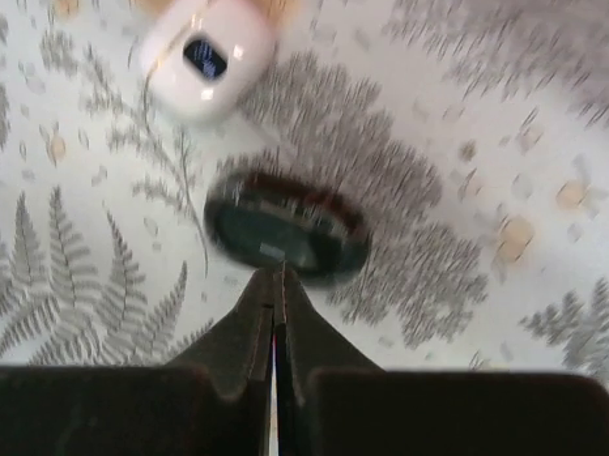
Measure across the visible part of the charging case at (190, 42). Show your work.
True size ~ 4.4 cm
Edge pixels: (159, 18), (248, 88)
Apparent size = sqrt((248 - 159)**2 + (88 - 18)**2) = 113 px
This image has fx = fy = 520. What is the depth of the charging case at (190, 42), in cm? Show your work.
Distance from the camera = focal length * true size / apparent size = 520 * 4.4 / 113 = 20.2 cm
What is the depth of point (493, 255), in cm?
20.0
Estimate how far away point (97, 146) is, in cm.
23.4
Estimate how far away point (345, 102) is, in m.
0.208
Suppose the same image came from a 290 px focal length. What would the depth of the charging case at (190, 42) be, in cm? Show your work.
Distance from the camera = focal length * true size / apparent size = 290 * 4.4 / 113 = 11.3 cm
